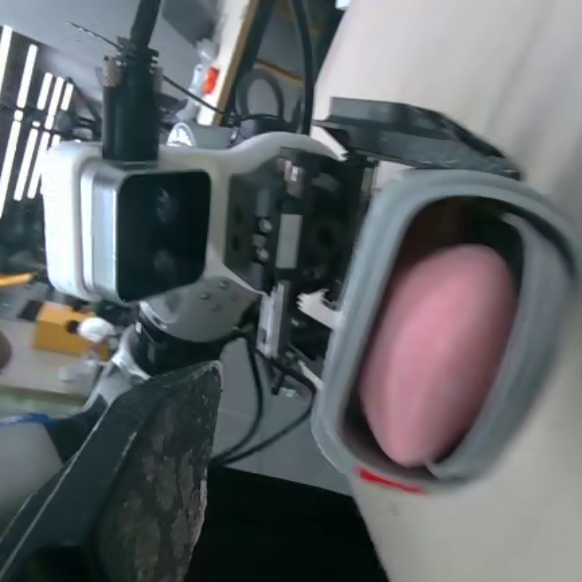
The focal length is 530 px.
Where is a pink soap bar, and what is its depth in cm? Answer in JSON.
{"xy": [434, 350], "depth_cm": 9.3}
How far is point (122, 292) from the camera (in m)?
0.156
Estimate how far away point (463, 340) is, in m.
0.092
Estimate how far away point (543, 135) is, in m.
0.242
